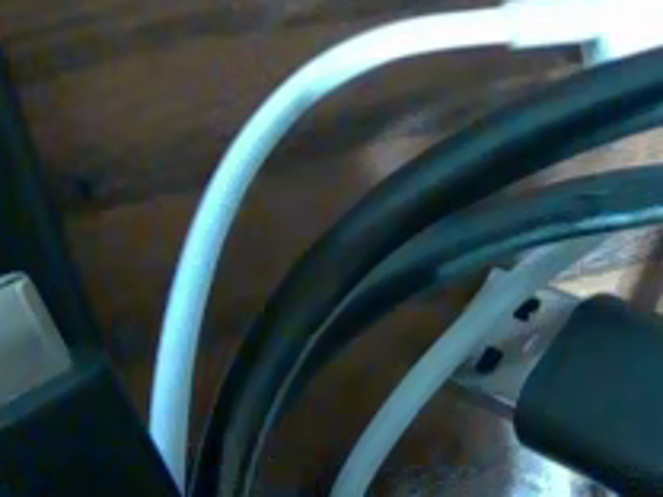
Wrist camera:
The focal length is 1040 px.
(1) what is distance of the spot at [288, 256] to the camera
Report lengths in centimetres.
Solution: Roughly 9.5 cm.
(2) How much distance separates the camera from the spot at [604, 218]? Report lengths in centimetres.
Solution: It's 8.7 cm away.
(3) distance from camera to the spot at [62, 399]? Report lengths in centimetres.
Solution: About 8.3 cm.
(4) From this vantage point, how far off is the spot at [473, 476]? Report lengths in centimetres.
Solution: Around 10.4 cm.
